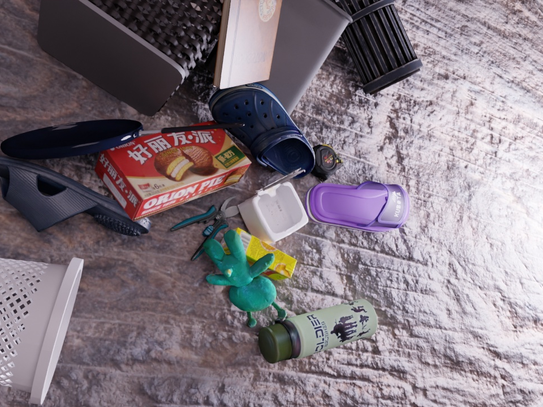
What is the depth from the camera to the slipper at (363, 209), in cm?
108.9
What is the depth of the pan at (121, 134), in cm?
76.6
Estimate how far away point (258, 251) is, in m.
0.932
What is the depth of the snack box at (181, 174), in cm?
86.1
